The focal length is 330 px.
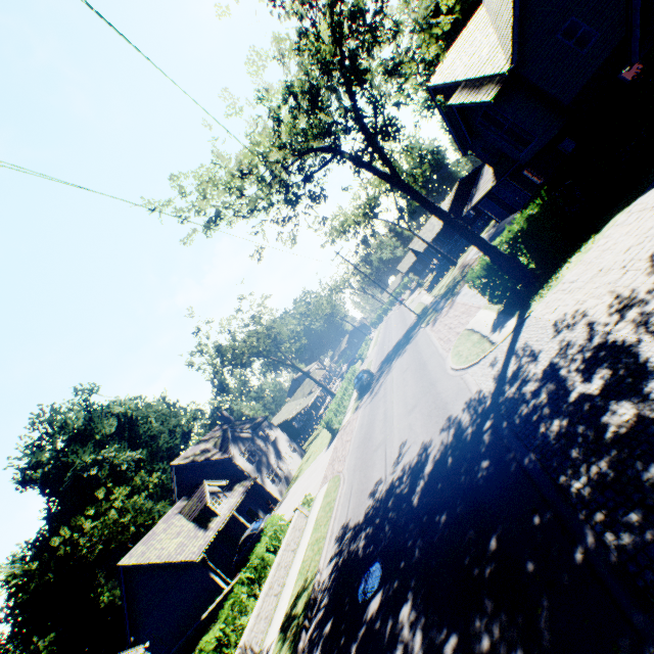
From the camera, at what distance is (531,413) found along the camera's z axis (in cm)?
808

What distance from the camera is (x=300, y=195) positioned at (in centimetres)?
1850

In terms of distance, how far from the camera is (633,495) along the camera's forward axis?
4.80 m

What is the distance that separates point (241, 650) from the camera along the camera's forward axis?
12.0m

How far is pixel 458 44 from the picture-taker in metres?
21.0

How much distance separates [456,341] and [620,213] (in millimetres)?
8597

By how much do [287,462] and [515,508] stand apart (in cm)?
3584

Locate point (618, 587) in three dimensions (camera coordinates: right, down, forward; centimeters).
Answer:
(375, 334, 420)

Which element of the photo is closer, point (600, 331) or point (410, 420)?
point (600, 331)

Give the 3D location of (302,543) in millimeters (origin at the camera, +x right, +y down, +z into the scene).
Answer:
(-1229, 11060, 16734)

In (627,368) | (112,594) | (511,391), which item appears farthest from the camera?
(112,594)

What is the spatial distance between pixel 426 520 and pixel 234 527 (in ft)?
85.7

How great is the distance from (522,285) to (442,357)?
18.7 feet

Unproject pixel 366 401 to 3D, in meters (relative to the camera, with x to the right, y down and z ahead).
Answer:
(3.61, 6.79, 29.98)

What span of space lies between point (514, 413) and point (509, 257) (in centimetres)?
821

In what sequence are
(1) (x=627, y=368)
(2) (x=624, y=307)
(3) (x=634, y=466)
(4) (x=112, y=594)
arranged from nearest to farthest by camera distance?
(3) (x=634, y=466) → (1) (x=627, y=368) → (2) (x=624, y=307) → (4) (x=112, y=594)

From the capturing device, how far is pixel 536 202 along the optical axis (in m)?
14.2

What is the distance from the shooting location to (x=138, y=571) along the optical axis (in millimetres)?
25156

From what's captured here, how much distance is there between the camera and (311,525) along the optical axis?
57.8ft

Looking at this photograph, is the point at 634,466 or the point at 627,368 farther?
the point at 627,368

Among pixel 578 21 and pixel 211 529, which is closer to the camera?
pixel 578 21

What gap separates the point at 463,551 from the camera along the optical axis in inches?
274

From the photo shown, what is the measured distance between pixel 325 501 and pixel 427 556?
38.5 ft
